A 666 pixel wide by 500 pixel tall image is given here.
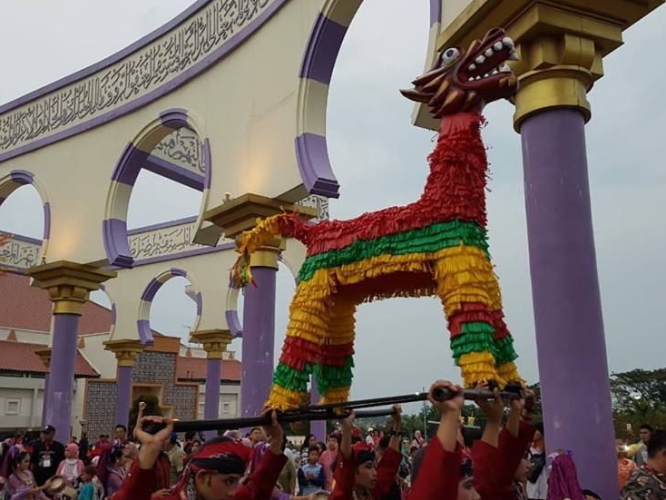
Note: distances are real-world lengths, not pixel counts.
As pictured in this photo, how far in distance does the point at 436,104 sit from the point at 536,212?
1013 mm

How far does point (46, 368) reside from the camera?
70.0ft

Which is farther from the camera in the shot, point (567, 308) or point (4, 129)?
point (4, 129)

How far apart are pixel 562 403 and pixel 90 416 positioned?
22.5 meters

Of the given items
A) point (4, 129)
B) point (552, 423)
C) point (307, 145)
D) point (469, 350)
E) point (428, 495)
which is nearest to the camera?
point (428, 495)

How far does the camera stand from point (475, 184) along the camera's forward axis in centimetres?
369

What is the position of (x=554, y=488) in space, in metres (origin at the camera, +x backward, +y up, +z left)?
(-3.68, -1.34, -1.24)

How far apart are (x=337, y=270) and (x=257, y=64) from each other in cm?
481

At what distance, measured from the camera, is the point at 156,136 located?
10182 millimetres

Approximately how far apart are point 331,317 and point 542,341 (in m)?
1.35

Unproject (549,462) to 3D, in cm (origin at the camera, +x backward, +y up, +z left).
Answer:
(-388, -125, -127)

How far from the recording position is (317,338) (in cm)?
413

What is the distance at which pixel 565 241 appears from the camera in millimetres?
4112

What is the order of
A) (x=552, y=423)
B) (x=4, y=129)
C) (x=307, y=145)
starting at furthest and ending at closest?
(x=4, y=129)
(x=307, y=145)
(x=552, y=423)

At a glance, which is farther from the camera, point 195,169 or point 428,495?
point 195,169

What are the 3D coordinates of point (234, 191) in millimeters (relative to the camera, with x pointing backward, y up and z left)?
(-8088, 704, 1192)

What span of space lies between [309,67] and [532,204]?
12.0 feet

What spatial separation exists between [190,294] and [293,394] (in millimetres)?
15660

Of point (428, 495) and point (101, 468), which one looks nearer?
point (428, 495)

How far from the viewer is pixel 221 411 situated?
2829cm

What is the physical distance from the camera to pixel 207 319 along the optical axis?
1690cm

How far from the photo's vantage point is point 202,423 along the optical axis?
2.31m

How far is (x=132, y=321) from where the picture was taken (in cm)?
1820
